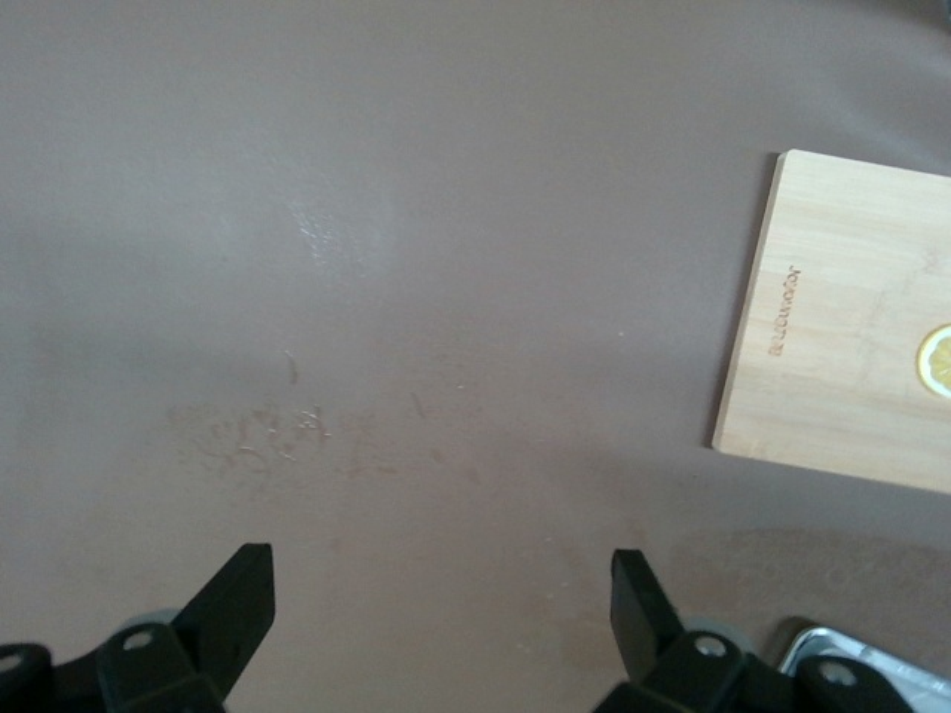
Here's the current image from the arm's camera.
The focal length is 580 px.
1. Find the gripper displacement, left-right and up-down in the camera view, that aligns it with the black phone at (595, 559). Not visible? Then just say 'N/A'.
N/A
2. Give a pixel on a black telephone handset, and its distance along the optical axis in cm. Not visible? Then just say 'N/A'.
N/A
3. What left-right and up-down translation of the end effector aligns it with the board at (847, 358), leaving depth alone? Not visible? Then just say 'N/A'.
Right 30.1 centimetres / up 4.0 centimetres.
